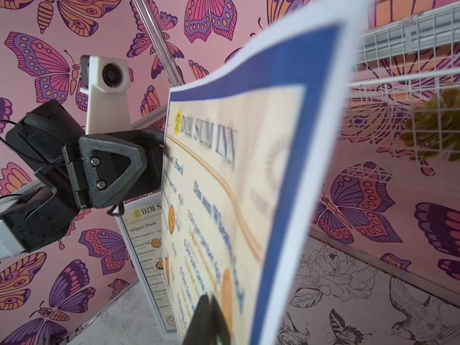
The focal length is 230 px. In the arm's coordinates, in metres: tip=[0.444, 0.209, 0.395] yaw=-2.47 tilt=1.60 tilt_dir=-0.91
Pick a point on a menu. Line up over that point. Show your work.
Menu: at (227, 205)
Spot straight below the gripper: (219, 307)
Offset right in the image ≈ 0.020 m
Offset up in the image ≈ 0.004 m
Image right, in the arm's axes = (cos(yaw), sin(yaw)) = (cos(-2.47), sin(-2.47)) = (-0.783, -0.622)
Image up, in the arm's axes = (-sin(yaw), cos(yaw)) = (0.622, -0.783)
Move = offset right * image right + offset up * image up = 0.020 * (-0.783, -0.622) + 0.004 * (0.622, -0.783) = (-0.013, -0.016) m
Target = tip + move = (0.444, 0.209) + (-0.013, -0.016) = (0.431, 0.193) m
Length of the move = sqrt((-0.013)^2 + (-0.016)^2) = 0.021 m
Lined up before moving (within 0.02 m)? 0.021 >= 0.02, so no
